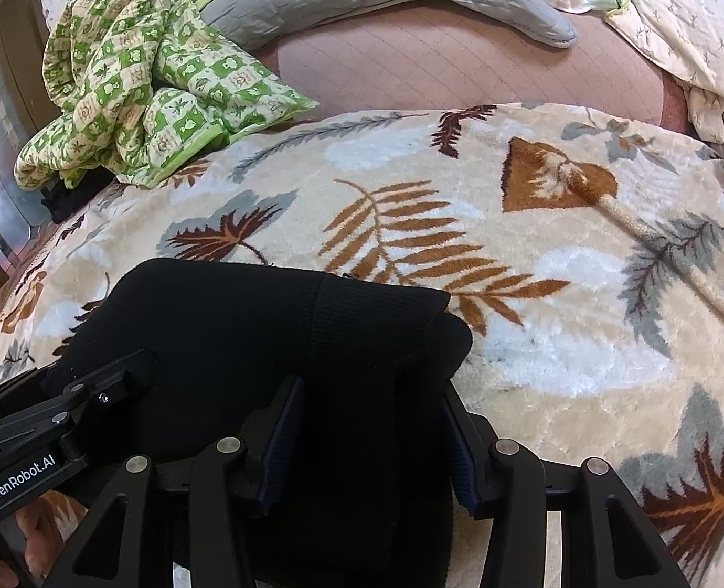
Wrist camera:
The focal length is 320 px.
### If I'm looking through this camera, how far away is the spot at column 329, row 417?
Relative to the camera, the spot at column 329, row 417 sits at a depth of 104 millimetres.

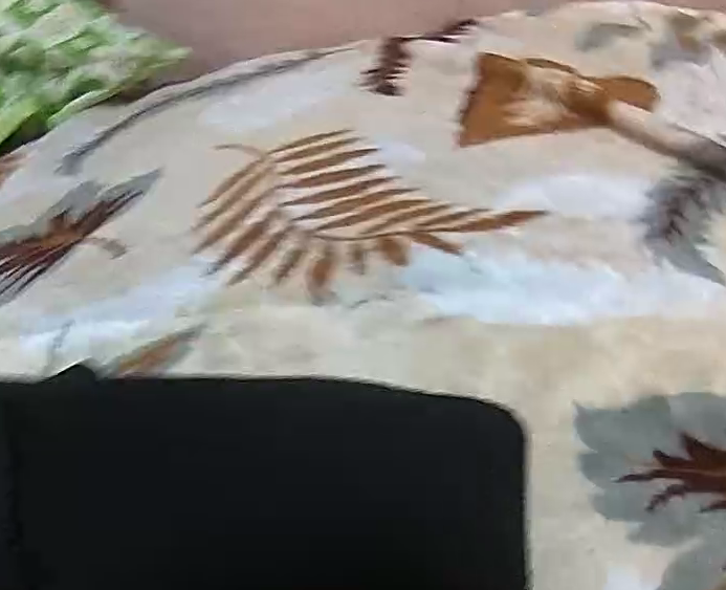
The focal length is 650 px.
### If I'm looking through this camera, how far away is the spot at column 323, row 218?
Relative to the camera, the spot at column 323, row 218 sits at a depth of 295 millimetres.

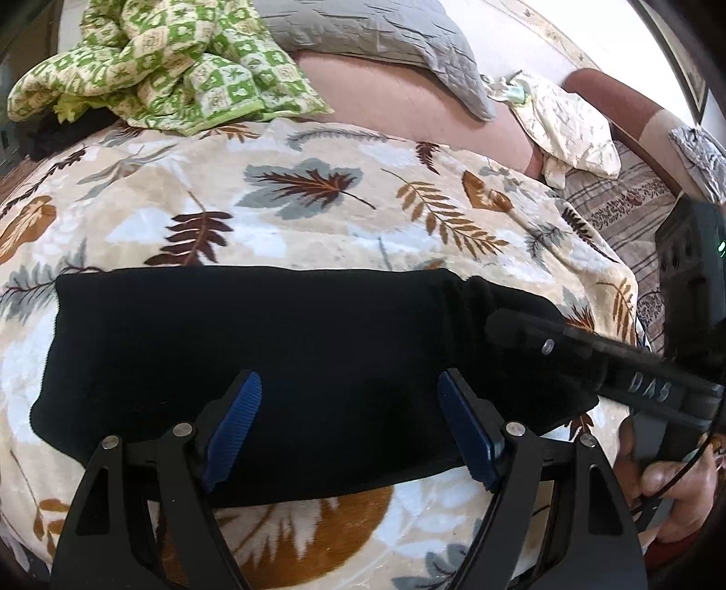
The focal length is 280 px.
### If I'm looking through this camera, how far away is the spot at column 245, row 339?
Relative to the camera, the spot at column 245, row 339 sits at a depth of 142 millimetres.

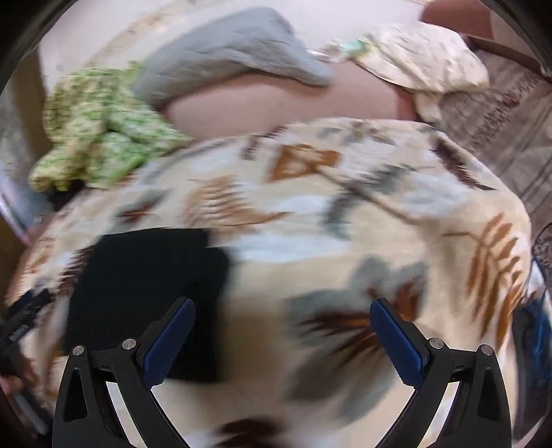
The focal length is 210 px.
### If I'm looking through this camera, how far away is the spot at column 360, row 269?
Relative to the camera, the spot at column 360, row 269 sits at a depth of 190 millimetres.

